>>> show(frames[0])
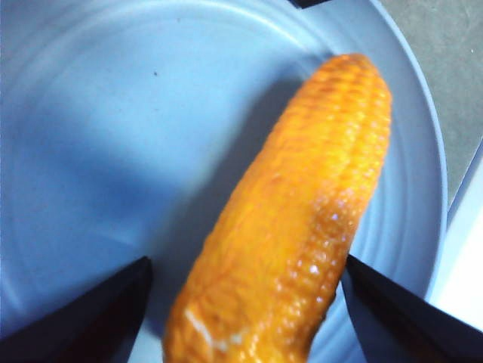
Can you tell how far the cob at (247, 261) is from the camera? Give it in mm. About 101 millimetres.
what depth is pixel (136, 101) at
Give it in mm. About 130 millimetres.
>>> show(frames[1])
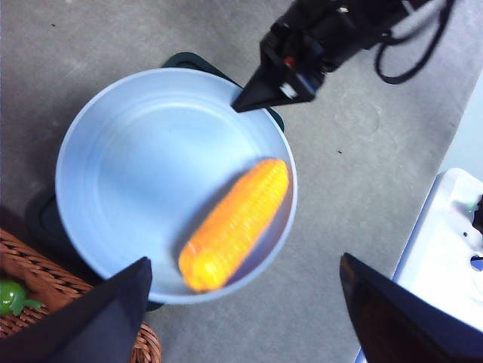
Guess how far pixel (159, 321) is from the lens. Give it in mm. About 342 millimetres.
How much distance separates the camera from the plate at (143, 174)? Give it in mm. About 337 millimetres.
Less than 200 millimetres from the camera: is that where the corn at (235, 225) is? No.
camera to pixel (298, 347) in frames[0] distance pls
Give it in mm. About 98 millimetres.
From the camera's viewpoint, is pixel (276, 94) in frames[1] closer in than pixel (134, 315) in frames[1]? No.
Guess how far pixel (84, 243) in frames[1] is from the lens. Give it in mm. About 291 millimetres.
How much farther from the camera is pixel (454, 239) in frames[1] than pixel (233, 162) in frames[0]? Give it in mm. 292 millimetres.
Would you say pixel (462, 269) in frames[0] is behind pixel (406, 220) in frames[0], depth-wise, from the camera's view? Yes.
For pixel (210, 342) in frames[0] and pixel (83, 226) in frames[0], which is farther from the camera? Pixel (83, 226) in frames[0].
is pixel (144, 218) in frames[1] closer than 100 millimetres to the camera No.
